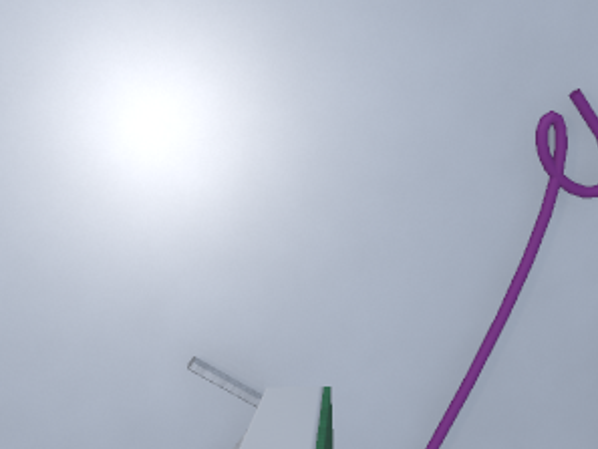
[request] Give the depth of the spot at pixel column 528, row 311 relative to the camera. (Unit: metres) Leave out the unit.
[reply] 0.275
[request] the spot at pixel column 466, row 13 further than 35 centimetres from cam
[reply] no
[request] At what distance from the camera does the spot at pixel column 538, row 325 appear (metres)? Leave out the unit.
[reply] 0.277
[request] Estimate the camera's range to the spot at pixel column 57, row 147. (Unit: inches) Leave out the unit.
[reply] 9.3
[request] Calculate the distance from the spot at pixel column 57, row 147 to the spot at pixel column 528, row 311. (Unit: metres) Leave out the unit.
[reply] 0.148
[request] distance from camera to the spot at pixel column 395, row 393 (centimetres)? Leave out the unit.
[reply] 27.6
